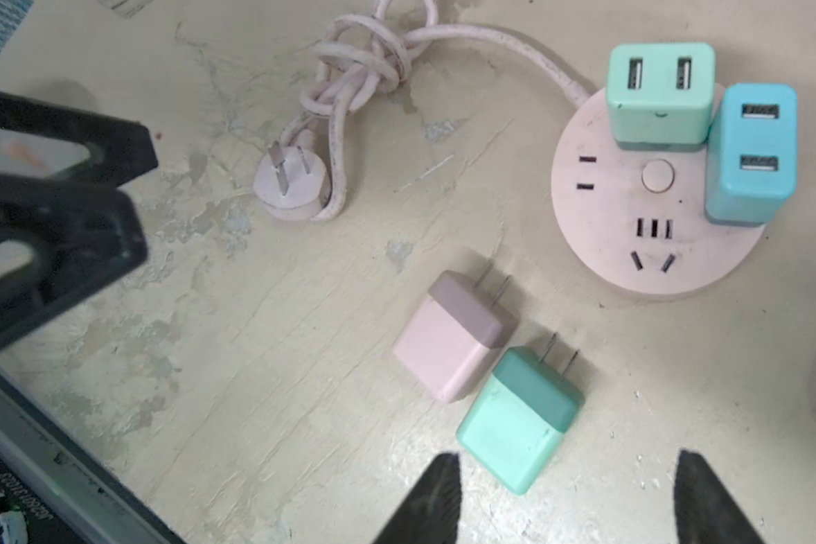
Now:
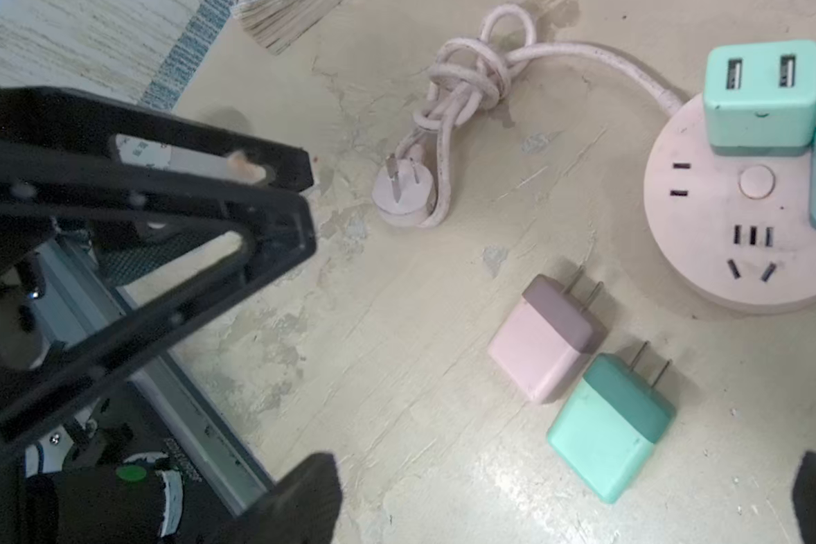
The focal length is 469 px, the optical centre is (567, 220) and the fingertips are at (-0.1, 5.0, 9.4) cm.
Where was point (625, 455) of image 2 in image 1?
[535, 446]
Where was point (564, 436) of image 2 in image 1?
[474, 432]
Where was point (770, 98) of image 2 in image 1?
[668, 99]
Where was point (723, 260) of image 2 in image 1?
[627, 252]
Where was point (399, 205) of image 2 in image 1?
[286, 198]
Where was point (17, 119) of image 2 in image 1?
out of view
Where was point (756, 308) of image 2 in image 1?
[658, 297]
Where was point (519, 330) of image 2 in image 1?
[425, 329]
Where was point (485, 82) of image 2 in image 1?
[382, 65]
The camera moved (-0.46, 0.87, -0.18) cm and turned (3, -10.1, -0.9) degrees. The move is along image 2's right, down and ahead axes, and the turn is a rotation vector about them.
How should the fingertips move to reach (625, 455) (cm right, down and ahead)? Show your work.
Same point in image 1: (535, 446)
Lens distortion: small
Corrected for the turn = (535, 446) rotated by (-3, 10.1, 0.9) degrees = (614, 478)
Disparity in y = 478 - 455 = 23 px
Pixels from centre = 478 - 220 = 258 px
Depth = (focal length × move down - pixels from centre × move ahead) / disparity = (469 × 0.87 - 258 × (-0.18)) / 23 = (408.03 - (-46.44)) / 23 = 454.47 / 23 = 19.8 cm
Right of the camera ≈ 2.4 cm
Down from the camera ≈ 9.2 cm
Offset = (right, down, depth) - fingertips = (2.4, 9.2, 19.8) - (-0.1, 5.0, 9.4) = (2.5, 4.2, 10.4) cm
Between the fingers? no
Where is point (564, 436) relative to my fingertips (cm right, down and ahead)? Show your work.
Same point in image 1: (474, 432)
Lens distortion: small
Corrected for the turn = (474, 432) rotated by (-3, 10.1, 0.9) degrees = (553, 457)
Disparity in y = 457 - 436 = 21 px
Pixels from centre = 457 - 220 = 237 px
Depth = (focal length × move down - pixels from centre × move ahead) / disparity = (469 × 0.87 - 237 × (-0.18)) / 21 = (408.03 - (-42.66)) / 21 = 450.69 / 21 = 21.5 cm
Right of the camera ≈ -0.1 cm
Down from the camera ≈ 9.2 cm
Offset = (right, down, depth) - fingertips = (-0.1, 9.2, 21.5) - (-0.1, 5.0, 9.4) = (0.0, 4.2, 12.1) cm
Between the fingers? no
